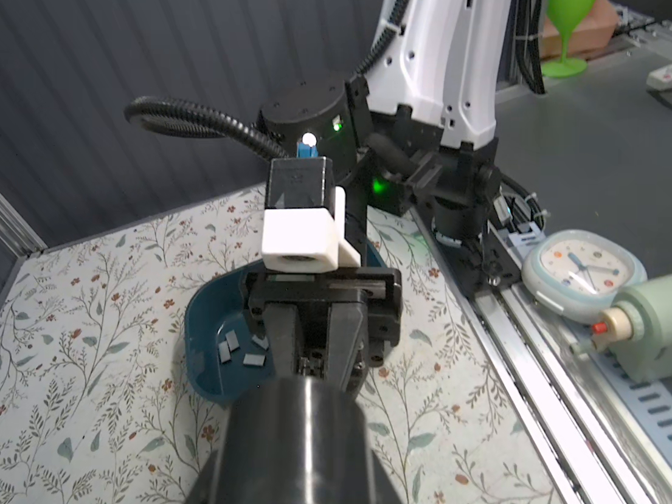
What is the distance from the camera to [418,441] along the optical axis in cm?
41.8

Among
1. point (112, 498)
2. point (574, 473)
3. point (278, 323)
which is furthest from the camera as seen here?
point (112, 498)

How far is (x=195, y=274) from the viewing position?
0.620 metres

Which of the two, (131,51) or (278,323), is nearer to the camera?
(278,323)

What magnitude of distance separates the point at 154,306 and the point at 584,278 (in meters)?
0.550

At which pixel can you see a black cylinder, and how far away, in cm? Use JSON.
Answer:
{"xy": [297, 475], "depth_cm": 6.2}

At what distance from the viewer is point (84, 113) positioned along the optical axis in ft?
2.153

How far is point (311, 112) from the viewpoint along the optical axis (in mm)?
255

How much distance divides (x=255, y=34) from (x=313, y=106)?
466mm

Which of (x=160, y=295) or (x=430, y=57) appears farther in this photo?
(x=160, y=295)

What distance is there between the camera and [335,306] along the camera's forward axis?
23.8 cm

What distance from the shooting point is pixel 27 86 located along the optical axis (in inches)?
23.88

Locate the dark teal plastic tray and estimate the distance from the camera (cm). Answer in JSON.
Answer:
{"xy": [202, 317], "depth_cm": 50.8}

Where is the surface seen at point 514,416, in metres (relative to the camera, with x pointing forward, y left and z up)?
(0.421, -0.167, -0.147)

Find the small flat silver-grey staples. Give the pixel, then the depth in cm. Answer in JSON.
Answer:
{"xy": [230, 339], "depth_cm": 51.9}

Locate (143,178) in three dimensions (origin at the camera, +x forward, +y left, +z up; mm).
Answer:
(760, 379, 135)

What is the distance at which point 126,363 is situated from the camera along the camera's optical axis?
1.744 feet

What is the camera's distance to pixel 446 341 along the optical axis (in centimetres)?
48.2

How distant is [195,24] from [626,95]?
2.294 ft

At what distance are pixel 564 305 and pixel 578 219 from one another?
6.27 inches
